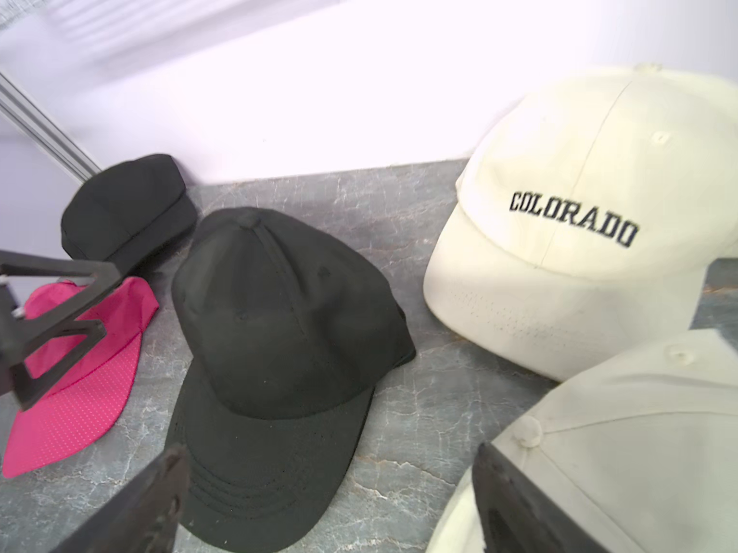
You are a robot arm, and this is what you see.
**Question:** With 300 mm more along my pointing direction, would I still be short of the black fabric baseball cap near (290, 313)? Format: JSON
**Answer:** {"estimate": false}

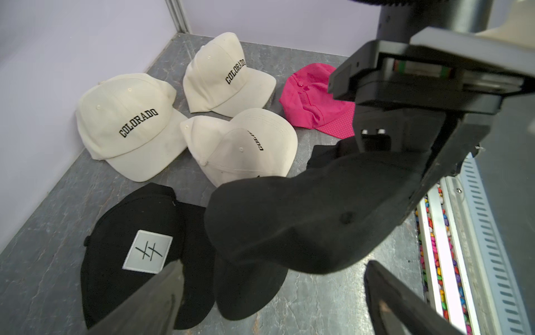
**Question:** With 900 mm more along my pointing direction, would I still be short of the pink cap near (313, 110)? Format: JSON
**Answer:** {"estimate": false}

